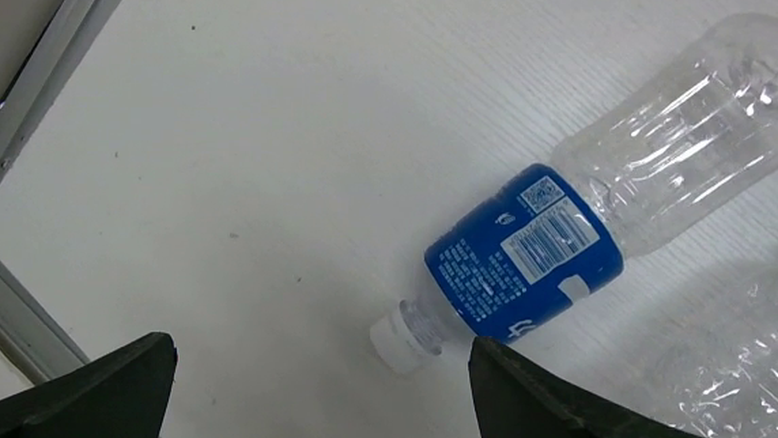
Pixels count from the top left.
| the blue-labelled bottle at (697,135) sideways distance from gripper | right by 18 cm |
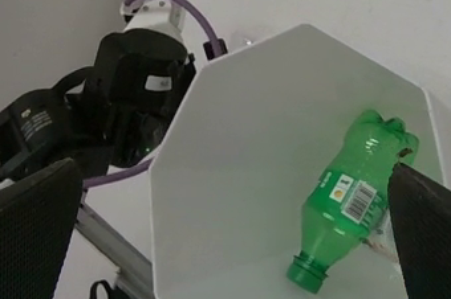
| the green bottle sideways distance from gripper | right by 8 cm |
